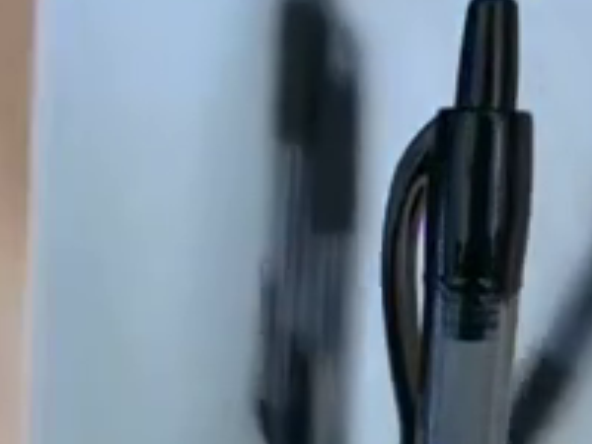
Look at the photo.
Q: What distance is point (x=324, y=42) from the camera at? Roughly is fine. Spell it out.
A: two hundred sixty-one millimetres
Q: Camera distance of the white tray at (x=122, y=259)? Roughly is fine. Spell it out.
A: two hundred twenty-seven millimetres
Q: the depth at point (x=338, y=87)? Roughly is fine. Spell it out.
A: two hundred fifty-eight millimetres
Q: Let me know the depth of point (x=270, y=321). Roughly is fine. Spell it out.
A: two hundred sixty-five millimetres
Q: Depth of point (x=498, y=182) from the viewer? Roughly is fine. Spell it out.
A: ninety-five millimetres
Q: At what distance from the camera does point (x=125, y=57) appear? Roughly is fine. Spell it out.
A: two hundred twenty-five millimetres
